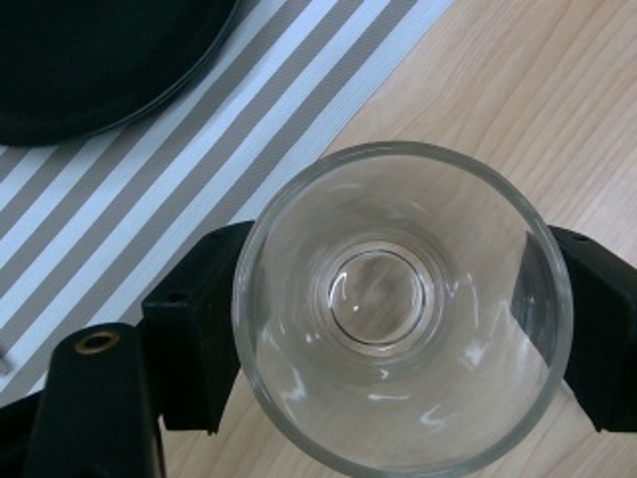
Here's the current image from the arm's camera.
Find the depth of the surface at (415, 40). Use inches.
8.7
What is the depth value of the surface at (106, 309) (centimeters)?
22.8
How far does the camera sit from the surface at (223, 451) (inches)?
8.3
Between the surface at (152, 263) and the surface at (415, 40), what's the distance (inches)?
7.0
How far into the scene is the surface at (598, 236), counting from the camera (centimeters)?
19.6
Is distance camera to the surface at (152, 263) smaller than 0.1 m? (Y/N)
N
